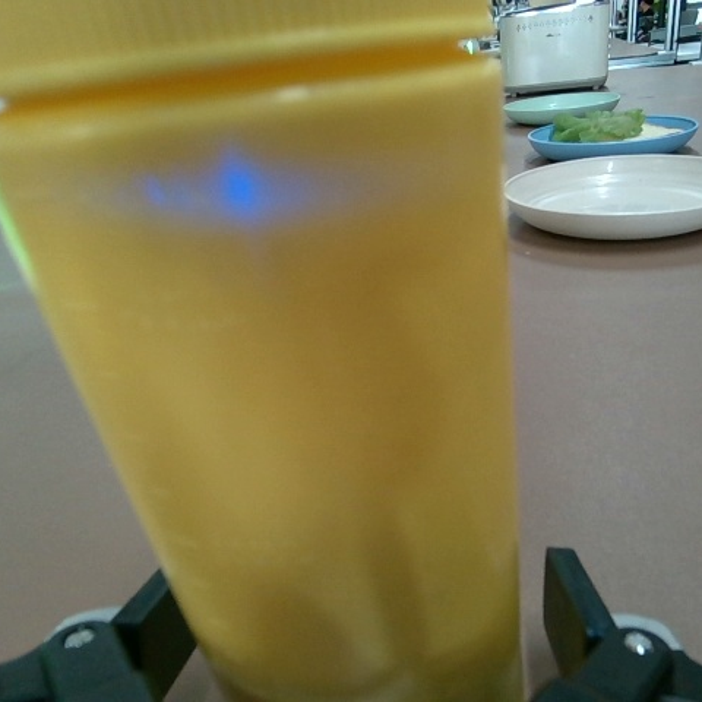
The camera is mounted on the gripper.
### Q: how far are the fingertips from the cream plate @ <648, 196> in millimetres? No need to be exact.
427 mm

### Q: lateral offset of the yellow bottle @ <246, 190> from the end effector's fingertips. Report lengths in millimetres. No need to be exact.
10 mm left

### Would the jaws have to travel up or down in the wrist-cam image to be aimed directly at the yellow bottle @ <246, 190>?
up

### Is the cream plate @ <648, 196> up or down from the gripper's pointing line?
up

